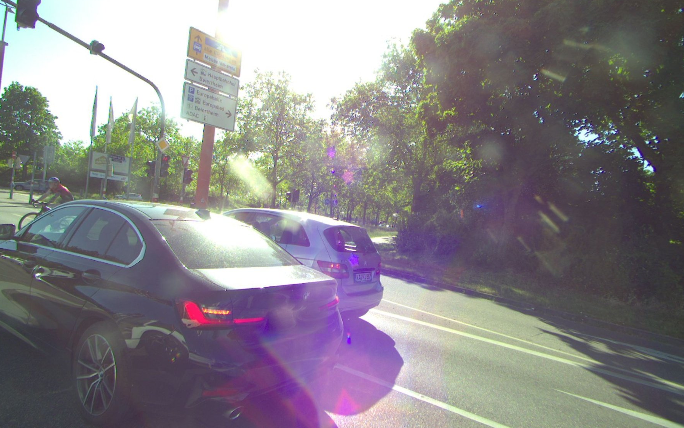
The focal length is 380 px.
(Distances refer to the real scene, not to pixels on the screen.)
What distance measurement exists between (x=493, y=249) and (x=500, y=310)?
217 inches

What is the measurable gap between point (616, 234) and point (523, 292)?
14.5 ft

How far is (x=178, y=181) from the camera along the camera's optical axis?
71.8m

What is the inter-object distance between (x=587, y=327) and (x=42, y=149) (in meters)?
66.2

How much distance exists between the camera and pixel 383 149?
3010 centimetres

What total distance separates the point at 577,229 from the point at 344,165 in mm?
20670

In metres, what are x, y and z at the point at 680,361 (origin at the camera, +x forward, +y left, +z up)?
(6.55, -5.81, -2.44)

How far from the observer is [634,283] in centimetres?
1085

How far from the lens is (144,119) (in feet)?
130

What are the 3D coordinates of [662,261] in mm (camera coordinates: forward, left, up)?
(11573, -9669, -1376)

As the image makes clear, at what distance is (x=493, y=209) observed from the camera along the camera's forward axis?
16183 millimetres

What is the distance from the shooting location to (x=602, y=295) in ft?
36.8

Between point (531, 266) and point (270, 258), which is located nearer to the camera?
point (270, 258)

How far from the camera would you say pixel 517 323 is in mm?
8026

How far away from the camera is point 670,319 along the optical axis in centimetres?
972

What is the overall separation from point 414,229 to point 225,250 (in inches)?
619

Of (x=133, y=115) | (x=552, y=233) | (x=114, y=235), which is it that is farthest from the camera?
(x=133, y=115)

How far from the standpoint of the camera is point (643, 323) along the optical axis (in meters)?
8.90

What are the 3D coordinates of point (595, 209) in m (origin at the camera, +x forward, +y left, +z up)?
(14.57, -9.61, 0.16)

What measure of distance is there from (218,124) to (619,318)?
12.9 meters

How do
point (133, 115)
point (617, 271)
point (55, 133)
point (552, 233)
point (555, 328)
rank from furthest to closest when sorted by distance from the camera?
point (55, 133) → point (133, 115) → point (552, 233) → point (617, 271) → point (555, 328)

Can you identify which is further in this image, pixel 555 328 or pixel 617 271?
pixel 617 271
